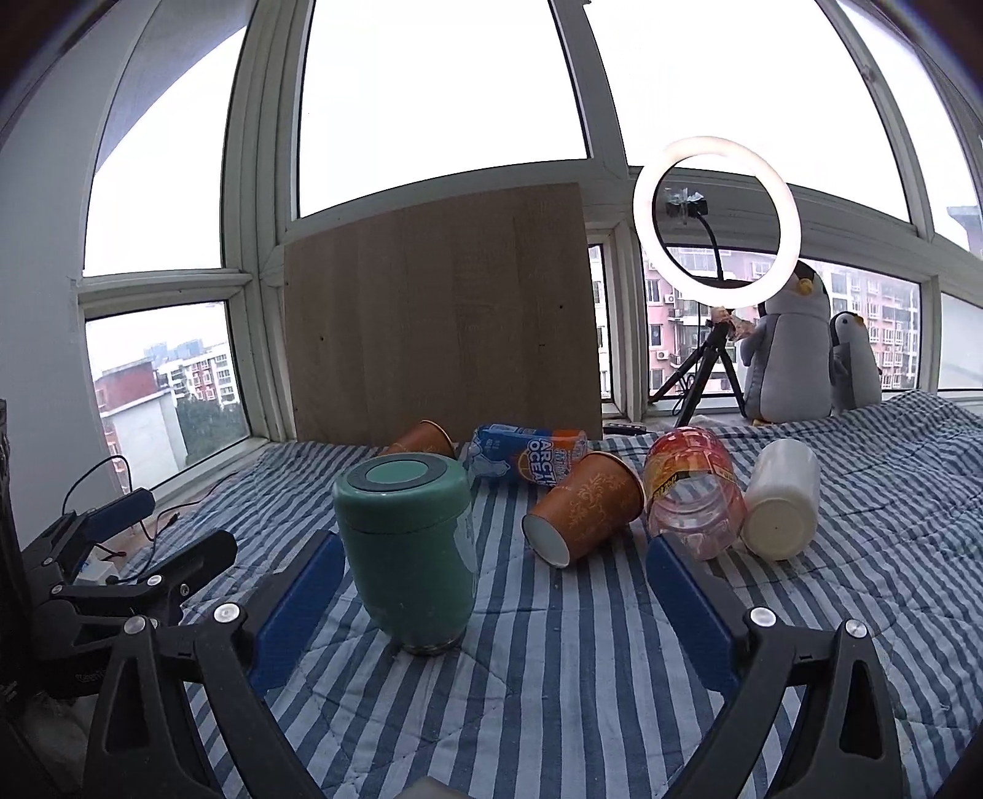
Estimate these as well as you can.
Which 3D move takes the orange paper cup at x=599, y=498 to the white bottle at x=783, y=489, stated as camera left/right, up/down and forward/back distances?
13.4 cm right; 0.8 cm up; 6.1 cm back.

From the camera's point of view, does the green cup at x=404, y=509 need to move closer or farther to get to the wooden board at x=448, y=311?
Farther.

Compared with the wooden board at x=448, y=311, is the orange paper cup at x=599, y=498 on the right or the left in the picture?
Right.

